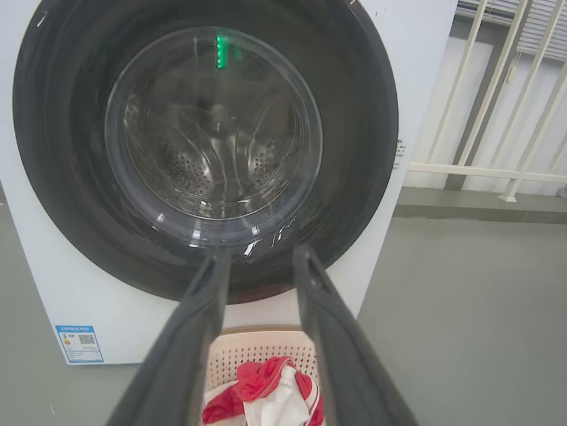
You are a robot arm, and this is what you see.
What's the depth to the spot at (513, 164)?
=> Around 1.654 m
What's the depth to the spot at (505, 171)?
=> Around 1.622 m
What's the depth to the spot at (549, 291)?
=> Around 1.003 m
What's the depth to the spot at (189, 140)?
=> Around 0.424 m
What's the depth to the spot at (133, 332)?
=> Around 0.525 m
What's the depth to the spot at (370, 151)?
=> Around 0.405 m
